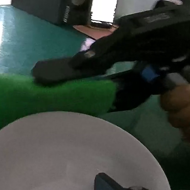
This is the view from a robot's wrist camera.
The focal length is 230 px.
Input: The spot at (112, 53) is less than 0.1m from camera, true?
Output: No
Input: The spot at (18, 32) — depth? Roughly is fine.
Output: 0.40m
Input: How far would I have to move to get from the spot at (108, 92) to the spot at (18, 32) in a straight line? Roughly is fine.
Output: 0.30m
